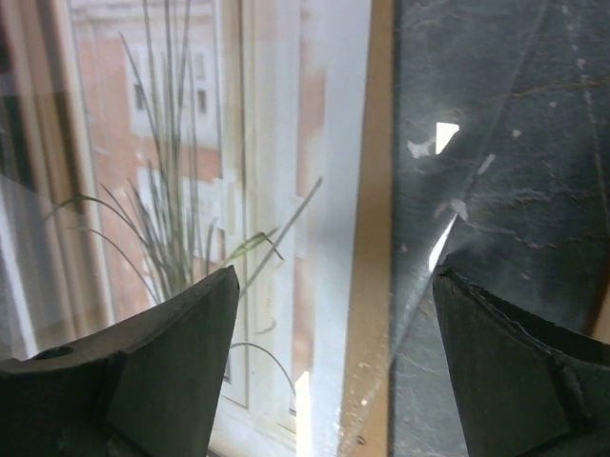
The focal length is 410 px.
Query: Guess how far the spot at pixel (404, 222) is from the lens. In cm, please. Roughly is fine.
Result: 15 cm
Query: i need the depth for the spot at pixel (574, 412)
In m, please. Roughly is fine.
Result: 0.06 m
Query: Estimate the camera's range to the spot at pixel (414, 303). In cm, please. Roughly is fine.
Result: 16 cm
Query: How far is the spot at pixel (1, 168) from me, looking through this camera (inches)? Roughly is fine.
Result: 13 in
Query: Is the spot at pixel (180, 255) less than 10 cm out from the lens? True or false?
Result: false
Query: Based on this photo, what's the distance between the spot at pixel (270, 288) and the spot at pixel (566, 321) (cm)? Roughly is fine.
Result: 12 cm
